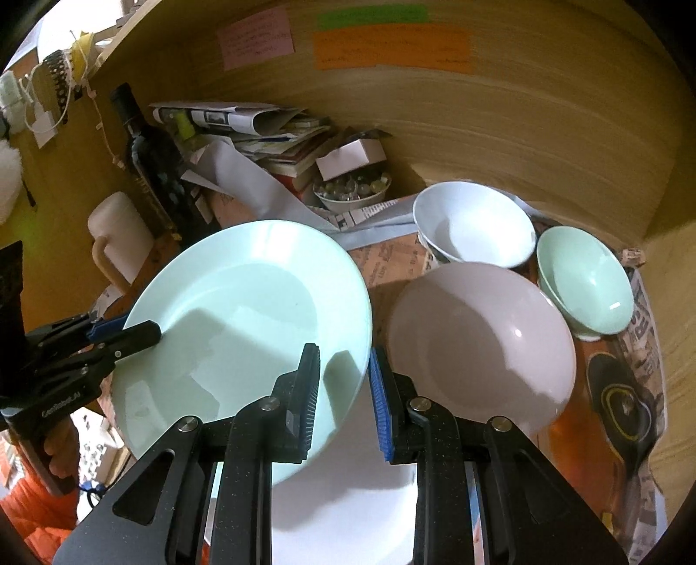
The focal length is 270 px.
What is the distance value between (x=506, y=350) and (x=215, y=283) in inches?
9.76

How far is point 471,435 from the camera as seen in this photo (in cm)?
6.3

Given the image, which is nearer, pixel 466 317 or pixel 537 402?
pixel 537 402

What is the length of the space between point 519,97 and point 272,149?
1.020ft

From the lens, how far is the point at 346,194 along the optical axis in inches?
13.02

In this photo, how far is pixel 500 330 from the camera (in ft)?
0.706

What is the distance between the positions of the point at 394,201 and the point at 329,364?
0.249 metres

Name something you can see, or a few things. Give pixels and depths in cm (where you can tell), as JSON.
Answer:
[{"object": "wooden back wall", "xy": [500, 131], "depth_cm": 24.7}, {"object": "white bowl", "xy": [474, 228], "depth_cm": 30.8}, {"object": "pinkish plate", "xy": [479, 339], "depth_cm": 21.9}, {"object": "pale green plate", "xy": [248, 313], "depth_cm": 15.6}, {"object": "small green bowl", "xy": [585, 278]}]

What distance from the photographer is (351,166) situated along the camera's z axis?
0.315m

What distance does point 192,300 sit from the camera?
0.169 meters

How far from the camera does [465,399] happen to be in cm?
19.1

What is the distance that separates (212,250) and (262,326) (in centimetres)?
7.1

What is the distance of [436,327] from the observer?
0.742 ft

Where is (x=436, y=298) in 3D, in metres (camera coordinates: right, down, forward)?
(0.084, 0.009, 0.224)

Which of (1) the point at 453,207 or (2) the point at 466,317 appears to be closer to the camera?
(2) the point at 466,317

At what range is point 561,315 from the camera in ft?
0.559

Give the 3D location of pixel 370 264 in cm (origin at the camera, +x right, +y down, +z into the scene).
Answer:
(3.5, -2.8, 30.7)
